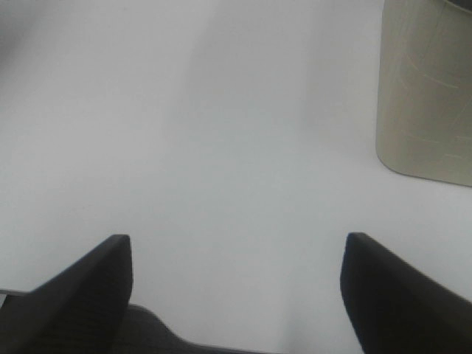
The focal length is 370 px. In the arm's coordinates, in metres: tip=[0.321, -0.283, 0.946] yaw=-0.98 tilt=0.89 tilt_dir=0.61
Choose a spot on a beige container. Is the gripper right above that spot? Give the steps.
Beige container: pixel (425, 81)
Going straight down, the gripper lands at: (237, 332)
Offset right in the image ≈ 0.151 m
Offset up in the image ≈ 0.171 m
Image right, in the arm's axes = (cos(yaw), sin(yaw)) = (cos(-0.98), sin(-0.98)) = (0.557, -0.830)
Image up, in the arm's axes = (-sin(yaw), cos(yaw)) = (0.830, 0.557)
Move = offset right · image right + offset up · image up = 0.151 · (0.557, -0.830) + 0.171 · (0.830, 0.557) = (0.226, -0.030) m
Target = tip + move = (0.321, -0.283) + (0.226, -0.030) = (0.547, -0.313) m
Distance to move = √(0.226² + (-0.030)²) = 0.228 m
Lined up (within 0.02 m)? 0.228 ≥ 0.02, so no
